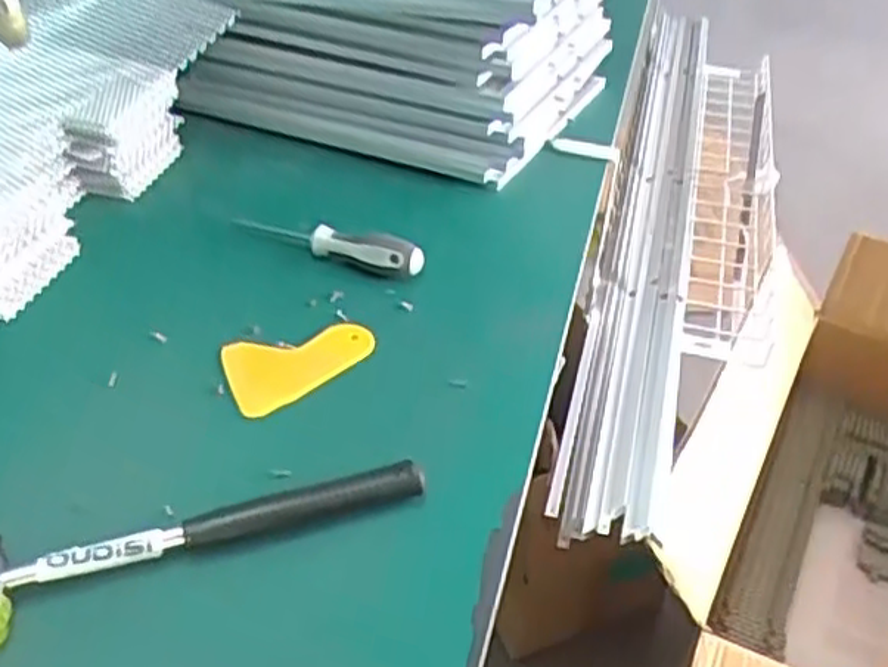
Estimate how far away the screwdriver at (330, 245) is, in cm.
69.5
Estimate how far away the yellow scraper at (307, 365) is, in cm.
60.7
